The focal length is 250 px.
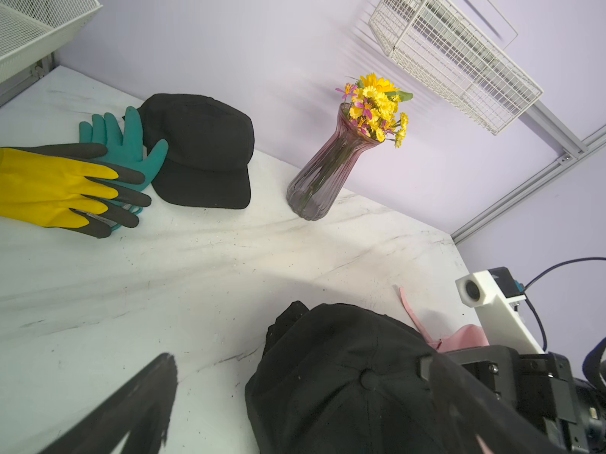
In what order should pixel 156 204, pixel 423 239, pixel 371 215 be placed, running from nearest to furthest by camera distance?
pixel 156 204 → pixel 371 215 → pixel 423 239

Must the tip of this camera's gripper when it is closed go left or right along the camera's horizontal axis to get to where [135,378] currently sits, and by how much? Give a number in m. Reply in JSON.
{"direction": "left", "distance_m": 0.053}

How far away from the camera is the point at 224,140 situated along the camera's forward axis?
457 mm

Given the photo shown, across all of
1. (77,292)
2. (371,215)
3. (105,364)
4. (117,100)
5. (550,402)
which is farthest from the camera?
(371,215)

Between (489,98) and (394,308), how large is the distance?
443 mm

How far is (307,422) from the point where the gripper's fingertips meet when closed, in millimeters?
163

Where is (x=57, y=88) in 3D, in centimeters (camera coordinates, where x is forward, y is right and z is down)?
(43.7, -41.9, -22.3)

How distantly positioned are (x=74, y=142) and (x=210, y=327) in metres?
0.34

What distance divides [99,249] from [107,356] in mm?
127

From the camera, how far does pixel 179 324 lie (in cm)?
32.6

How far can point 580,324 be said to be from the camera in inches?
24.36

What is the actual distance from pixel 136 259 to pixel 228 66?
386 mm

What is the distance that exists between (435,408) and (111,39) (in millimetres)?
672

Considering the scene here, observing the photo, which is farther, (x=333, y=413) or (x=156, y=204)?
(x=156, y=204)

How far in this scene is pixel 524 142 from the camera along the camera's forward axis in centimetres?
67.1

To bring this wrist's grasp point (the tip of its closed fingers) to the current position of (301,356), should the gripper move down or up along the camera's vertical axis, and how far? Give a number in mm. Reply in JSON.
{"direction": "down", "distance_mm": 67}

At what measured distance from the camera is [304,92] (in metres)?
0.55

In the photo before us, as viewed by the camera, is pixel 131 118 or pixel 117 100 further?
pixel 117 100

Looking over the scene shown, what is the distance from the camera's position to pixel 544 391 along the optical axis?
0.21 meters

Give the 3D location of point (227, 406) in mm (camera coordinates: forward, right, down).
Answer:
(302, -88, 197)

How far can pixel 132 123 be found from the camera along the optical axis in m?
0.42

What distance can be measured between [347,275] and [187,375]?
0.33 metres

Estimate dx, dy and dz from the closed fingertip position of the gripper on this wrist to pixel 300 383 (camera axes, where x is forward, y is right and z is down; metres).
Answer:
(0.131, -0.003, 0.080)

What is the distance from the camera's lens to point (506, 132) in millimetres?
648

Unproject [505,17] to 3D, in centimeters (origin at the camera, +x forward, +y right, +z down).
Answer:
(46.2, 37.8, -36.5)

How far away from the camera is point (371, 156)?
2.216 feet

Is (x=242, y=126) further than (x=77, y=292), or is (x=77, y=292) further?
(x=242, y=126)
